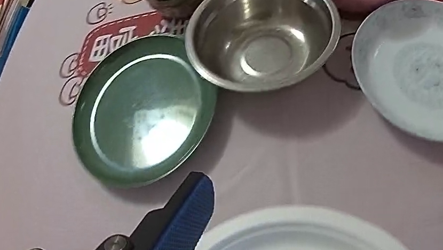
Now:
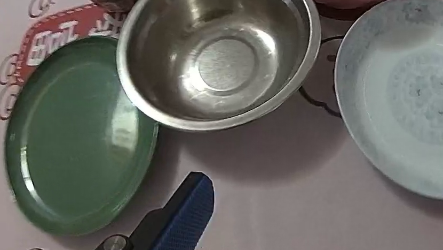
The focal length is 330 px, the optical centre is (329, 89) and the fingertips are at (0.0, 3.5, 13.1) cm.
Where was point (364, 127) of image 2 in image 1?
[376, 93]
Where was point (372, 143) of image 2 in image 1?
[382, 105]
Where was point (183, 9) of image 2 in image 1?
[235, 12]
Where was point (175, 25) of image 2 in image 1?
[229, 24]
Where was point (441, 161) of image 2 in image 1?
[438, 119]
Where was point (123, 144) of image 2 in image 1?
[185, 116]
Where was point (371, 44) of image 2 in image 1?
[379, 35]
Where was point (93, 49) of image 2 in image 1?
[157, 44]
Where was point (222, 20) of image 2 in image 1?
[264, 22]
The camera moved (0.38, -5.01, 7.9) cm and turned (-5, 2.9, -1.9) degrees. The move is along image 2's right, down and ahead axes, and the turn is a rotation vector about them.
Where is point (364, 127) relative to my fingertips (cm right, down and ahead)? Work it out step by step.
Match in image 1: (376, 93)
Lens distortion: small
Without the rotation = (376, 93) rotated by (5, -2.9, 1.9) degrees = (359, 65)
Shift in y = 65 - 127 = -62 px
Pixels from centre = 65 - 89 = -24 px
Depth = (focal length * move down - pixels from centre * move ahead) / shift = (330 * (-5.01) - (-24) * 7.9) / (-62) = (-1653.3 - (-189.6)) / (-62) = -1463.7 / (-62) = 23.6 cm
Right of the camera = (x - centre x) * depth / focal length = (364 - 329) * 23.6 / 330 = 2.5 cm
Down from the camera = (y - centre y) * depth / focal length = (127 - 89) * 23.6 / 330 = 2.7 cm
From the fingertips = (right, down, depth) - fingertips = (2.5, 2.7, 23.6) - (0.0, 3.5, 13.1) = (2.5, -0.8, 10.5) cm
Between the fingers? no
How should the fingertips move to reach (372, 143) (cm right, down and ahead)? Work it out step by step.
Match in image 1: (382, 105)
Lens distortion: small
Without the rotation = (382, 105) rotated by (5, -2.9, 1.9) degrees = (365, 78)
Shift in y = 78 - 143 = -65 px
Pixels from centre = 78 - 89 = -11 px
Depth = (focal length * move down - pixels from centre * move ahead) / shift = (330 * (-5.01) - (-11) * 7.9) / (-65) = (-1653.3 - (-86.9)) / (-65) = -1566.4 / (-65) = 24.1 cm
Right of the camera = (x - centre x) * depth / focal length = (372 - 329) * 24.1 / 330 = 3.1 cm
Down from the camera = (y - centre y) * depth / focal length = (143 - 89) * 24.1 / 330 = 3.9 cm
From the fingertips = (right, down, depth) - fingertips = (3.1, 3.9, 24.1) - (0.0, 3.5, 13.1) = (3.1, 0.4, 11.0) cm
Between the fingers? no
